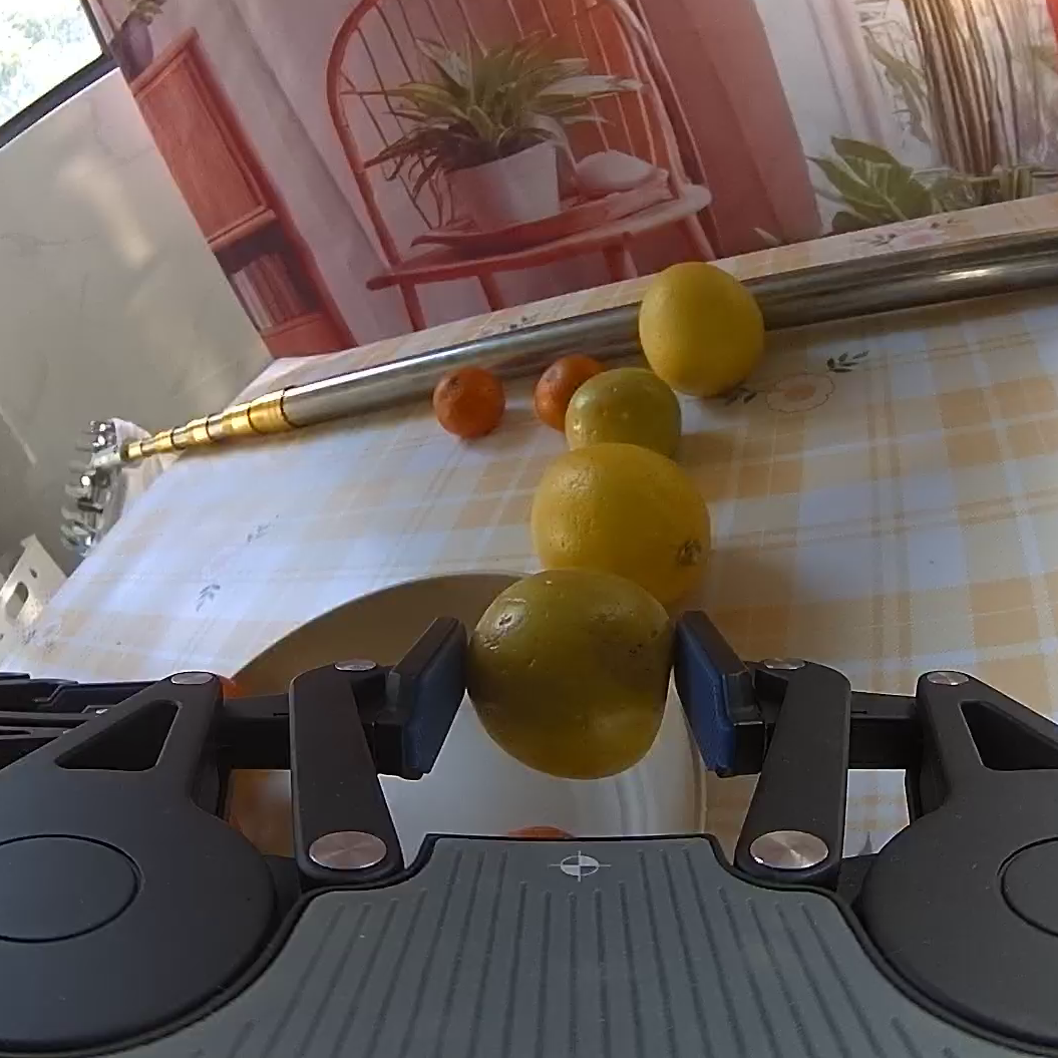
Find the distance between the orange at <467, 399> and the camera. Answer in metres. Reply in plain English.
In this image, the depth of the orange at <467, 399> is roughly 0.382 m.

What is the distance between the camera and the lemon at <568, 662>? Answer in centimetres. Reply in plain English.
The range from the camera to the lemon at <568, 662> is 12.3 cm.

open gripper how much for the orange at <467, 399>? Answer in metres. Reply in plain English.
A gripper closing on the orange at <467, 399> needs an opening of about 0.037 m.

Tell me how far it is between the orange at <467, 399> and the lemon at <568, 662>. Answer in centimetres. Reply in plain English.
The lemon at <568, 662> lies at a distance from the orange at <467, 399> of about 27.3 cm.

